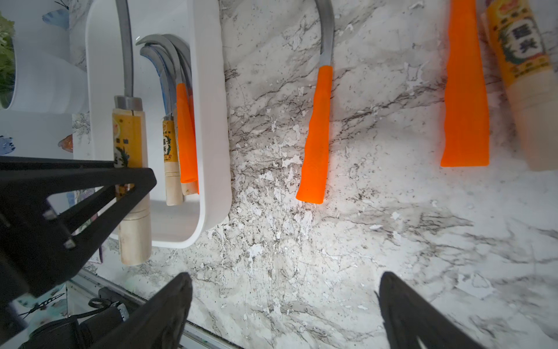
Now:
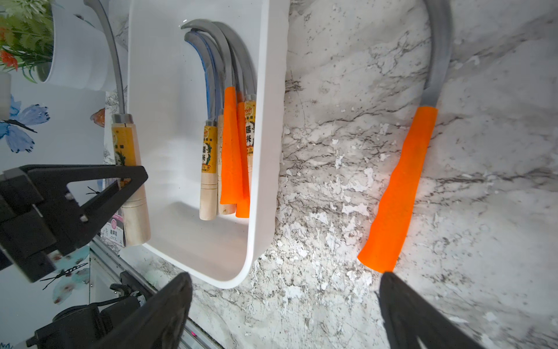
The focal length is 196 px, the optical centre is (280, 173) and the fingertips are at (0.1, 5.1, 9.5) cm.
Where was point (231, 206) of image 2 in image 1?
[193, 185]
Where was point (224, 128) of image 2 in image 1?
[178, 118]
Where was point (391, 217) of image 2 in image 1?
[315, 158]
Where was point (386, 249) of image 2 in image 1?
[313, 183]
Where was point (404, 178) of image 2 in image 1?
[318, 124]
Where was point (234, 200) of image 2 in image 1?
[192, 176]
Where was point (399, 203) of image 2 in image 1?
[318, 145]
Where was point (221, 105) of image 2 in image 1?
[175, 100]
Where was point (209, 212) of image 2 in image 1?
[175, 197]
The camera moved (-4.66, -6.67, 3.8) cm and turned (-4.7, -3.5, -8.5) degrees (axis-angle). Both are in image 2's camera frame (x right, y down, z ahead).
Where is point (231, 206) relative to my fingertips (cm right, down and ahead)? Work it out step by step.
Same point in image 1: (193, 185)
Lens distortion: small
Corrected for the turn = (193, 185) rotated by (4.7, 3.5, 8.5) degrees = (207, 157)
Parallax in y = 157 − 206 = -49 px
Pixels from centre = 157 − 173 = -16 px
Depth = (focal length × move down − pixels from centre × move ahead) ÷ parallax = (196 × (-6.67) − (-16) × 3.8) ÷ (-49) = (-1307.32 − (-60.8)) ÷ (-49) = -1246.52 ÷ (-49) = 25.4 cm
Right of the camera ≈ -6.4 cm
Down from the camera ≈ 4.1 cm
From the fingertips = (right, down, depth) − fingertips = (-6.4, 4.1, 25.4) − (0.1, 5.1, 9.5) = (-6.5, -1.0, 15.9) cm
Between the fingers? no
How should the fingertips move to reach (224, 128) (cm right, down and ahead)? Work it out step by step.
Same point in image 1: (178, 118)
Lens distortion: small
Corrected for the turn = (178, 118) rotated by (4.7, 3.5, 8.5) degrees = (200, 88)
Parallax in y = 88 − 128 = -40 px
Pixels from centre = 88 − 173 = -85 px
Depth = (focal length × move down − pixels from centre × move ahead) ÷ parallax = (196 × (-6.67) − (-85) × 3.8) ÷ (-40) = (-1307.32 − (-323)) ÷ (-40) = -984.32 ÷ (-40) = 24.6 cm
Right of the camera ≈ -7.1 cm
Down from the camera ≈ -5.3 cm
From the fingertips = (right, down, depth) − fingertips = (-7.1, -5.3, 24.6) − (0.1, 5.1, 9.5) = (-7.2, -10.4, 15.1) cm
Between the fingers? no
